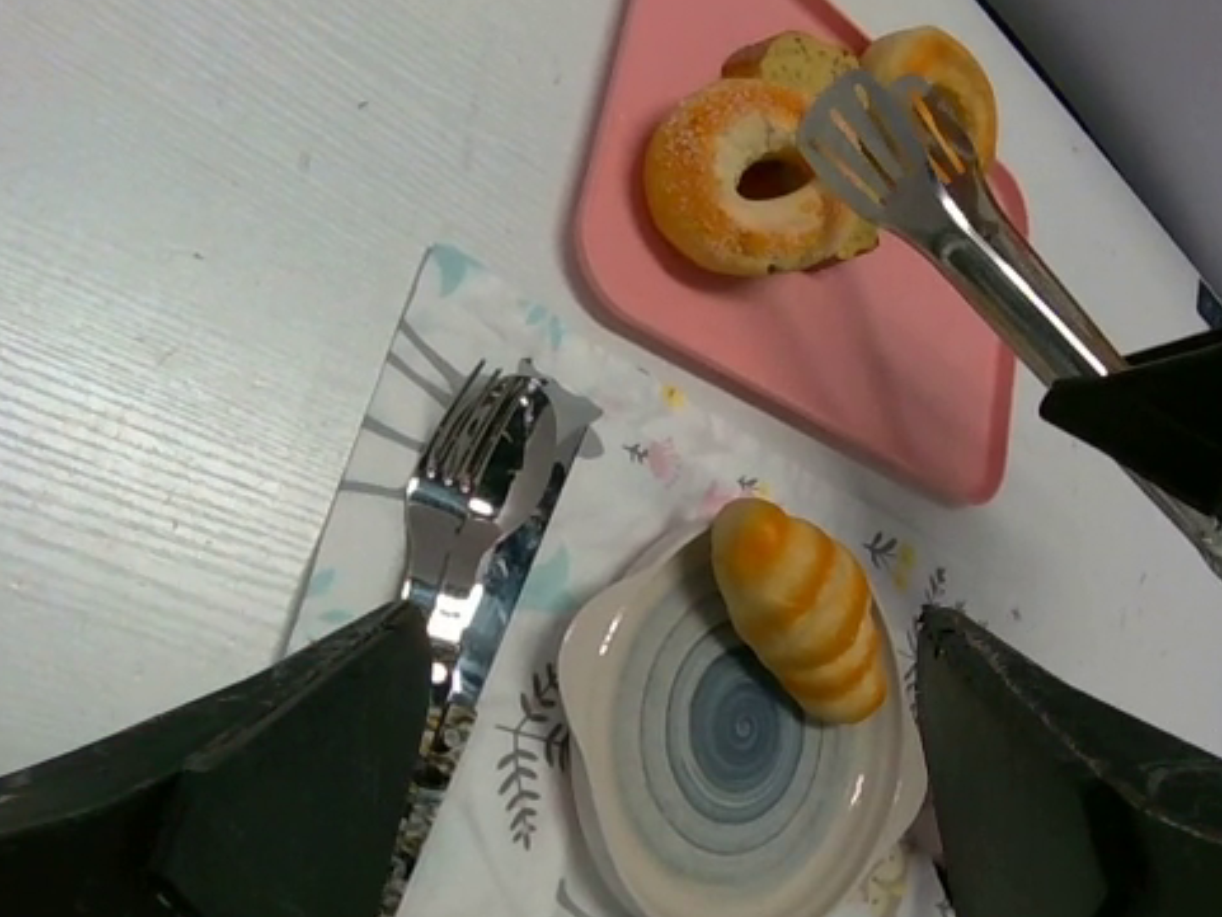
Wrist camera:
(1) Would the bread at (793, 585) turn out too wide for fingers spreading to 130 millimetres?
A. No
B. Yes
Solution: A
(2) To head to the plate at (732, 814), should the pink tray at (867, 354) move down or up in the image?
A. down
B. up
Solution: A
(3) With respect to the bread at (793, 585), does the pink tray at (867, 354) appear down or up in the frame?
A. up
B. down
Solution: A
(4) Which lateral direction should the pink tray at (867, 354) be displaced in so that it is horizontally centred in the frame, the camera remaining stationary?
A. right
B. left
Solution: B
